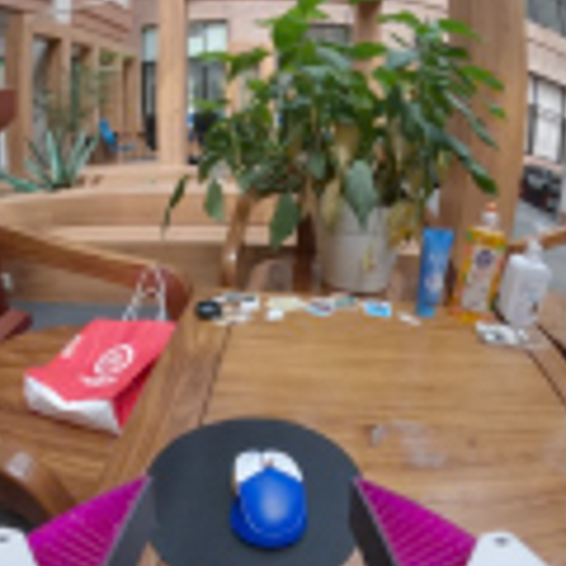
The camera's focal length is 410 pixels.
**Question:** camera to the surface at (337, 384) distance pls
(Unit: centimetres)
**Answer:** 51.8cm.

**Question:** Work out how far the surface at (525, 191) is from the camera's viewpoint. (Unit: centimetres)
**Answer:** 615.7cm.

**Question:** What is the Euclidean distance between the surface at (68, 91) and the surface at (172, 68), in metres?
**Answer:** 2.261m.

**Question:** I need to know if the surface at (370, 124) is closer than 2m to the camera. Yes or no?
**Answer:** Yes.

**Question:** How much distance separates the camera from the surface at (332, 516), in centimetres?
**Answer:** 32.4cm.

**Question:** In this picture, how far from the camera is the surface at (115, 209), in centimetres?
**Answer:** 217.0cm.

